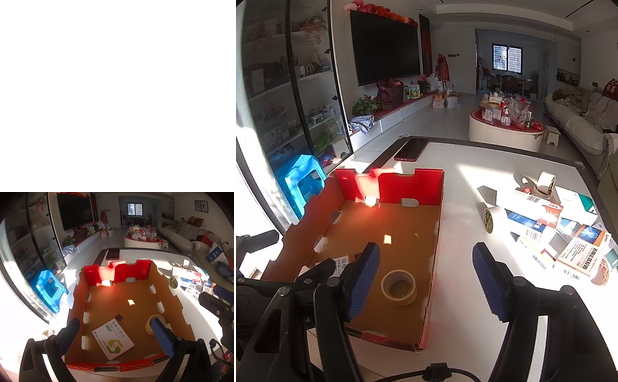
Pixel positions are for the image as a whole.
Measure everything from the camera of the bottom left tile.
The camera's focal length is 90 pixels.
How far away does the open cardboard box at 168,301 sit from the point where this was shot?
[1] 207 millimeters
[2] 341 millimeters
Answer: 1
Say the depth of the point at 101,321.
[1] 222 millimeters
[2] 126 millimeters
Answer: 1
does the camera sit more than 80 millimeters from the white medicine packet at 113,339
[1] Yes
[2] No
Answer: 1
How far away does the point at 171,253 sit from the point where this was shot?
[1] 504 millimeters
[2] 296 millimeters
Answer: 1
